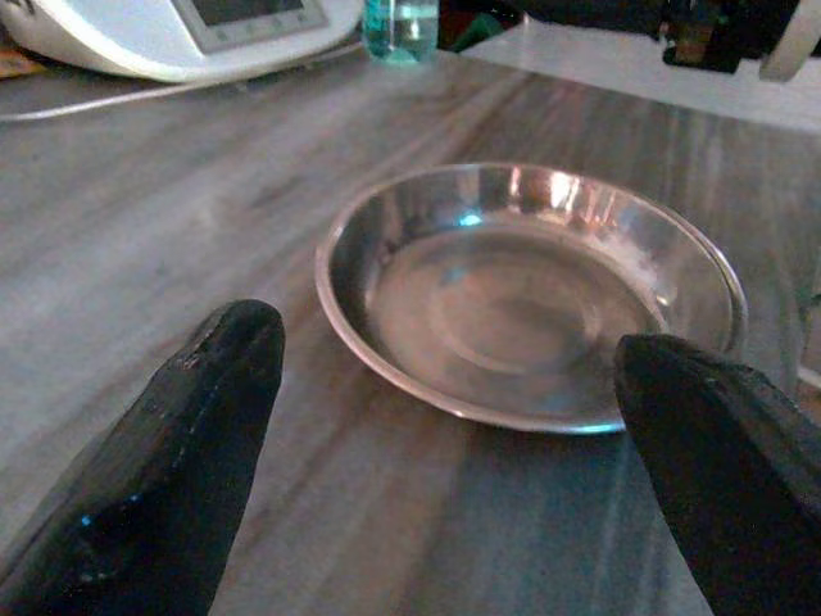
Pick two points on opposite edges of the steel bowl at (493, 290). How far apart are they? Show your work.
Real size ≈ 16.6 cm
Edges: (318, 251), (739, 345)
Apparent size = √((739 − 318)² + (345 − 251)²) = 431 px
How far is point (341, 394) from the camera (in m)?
0.181
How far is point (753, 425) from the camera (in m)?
0.066
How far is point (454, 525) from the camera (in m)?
0.148
